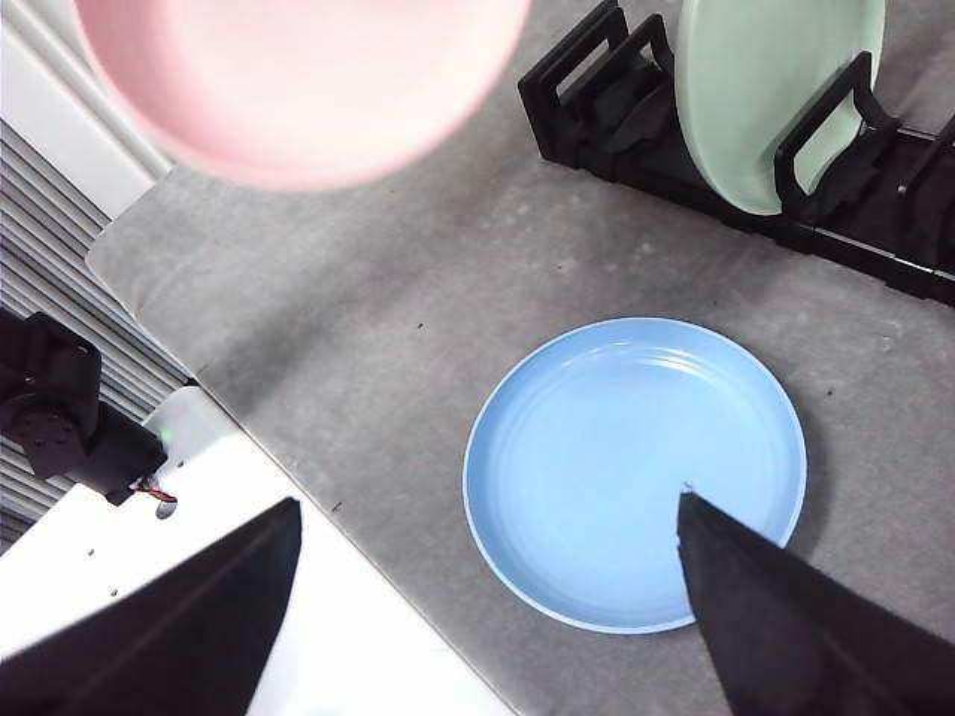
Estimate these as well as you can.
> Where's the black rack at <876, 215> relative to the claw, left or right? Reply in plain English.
Should be right.
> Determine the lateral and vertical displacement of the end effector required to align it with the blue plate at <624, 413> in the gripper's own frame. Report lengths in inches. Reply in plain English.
The gripper should go 3.4 inches right and 4.7 inches down.
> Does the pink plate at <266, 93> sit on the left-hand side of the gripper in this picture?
yes
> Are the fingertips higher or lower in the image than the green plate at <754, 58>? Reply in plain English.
In the image, the fingertips appear lower than the green plate at <754, 58>.
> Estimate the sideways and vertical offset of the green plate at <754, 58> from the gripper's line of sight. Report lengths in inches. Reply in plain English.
That's 6.5 inches right and 3.6 inches up.
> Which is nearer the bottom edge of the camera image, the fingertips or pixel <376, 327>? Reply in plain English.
The fingertips are closer to the bottom edge than pixel <376, 327>.
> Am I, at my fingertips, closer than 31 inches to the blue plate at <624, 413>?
yes
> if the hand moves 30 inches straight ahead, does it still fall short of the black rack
no
